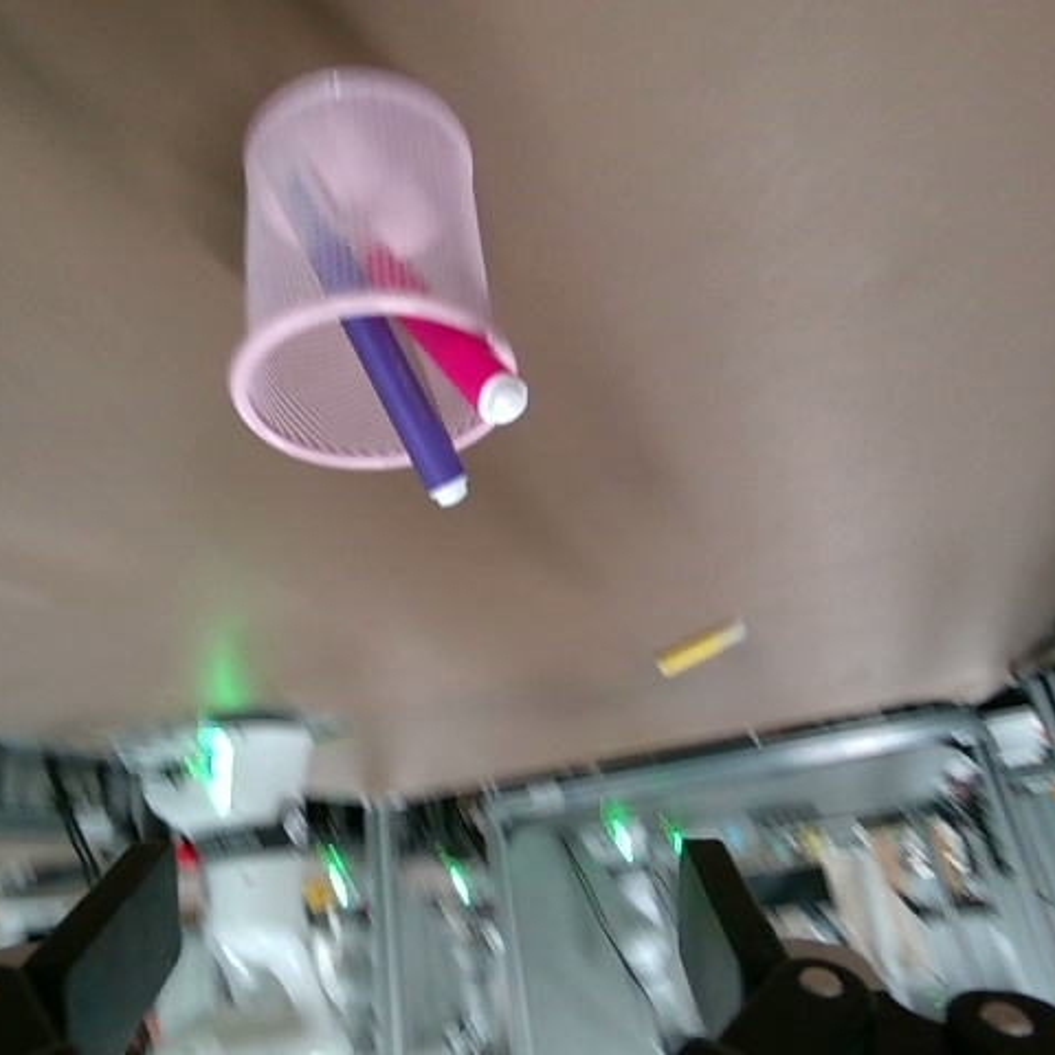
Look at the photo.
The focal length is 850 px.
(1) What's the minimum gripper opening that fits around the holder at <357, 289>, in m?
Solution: The holder at <357, 289> is roughly 0.073 meters across.
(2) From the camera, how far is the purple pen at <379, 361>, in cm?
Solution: The depth of the purple pen at <379, 361> is 25.7 centimeters.
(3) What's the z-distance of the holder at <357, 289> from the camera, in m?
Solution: In camera coordinates, the holder at <357, 289> has a depth of 0.230 meters.
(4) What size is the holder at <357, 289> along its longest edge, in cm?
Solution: Lengthwise, the holder at <357, 289> comes in at around 13.1 centimeters.
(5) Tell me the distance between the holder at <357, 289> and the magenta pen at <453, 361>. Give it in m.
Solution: As the crow flies, the holder at <357, 289> to the magenta pen at <453, 361> is 0.037 meters.
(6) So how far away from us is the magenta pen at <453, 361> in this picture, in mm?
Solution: From where the picture was taken, the magenta pen at <453, 361> is about 252 millimeters away.
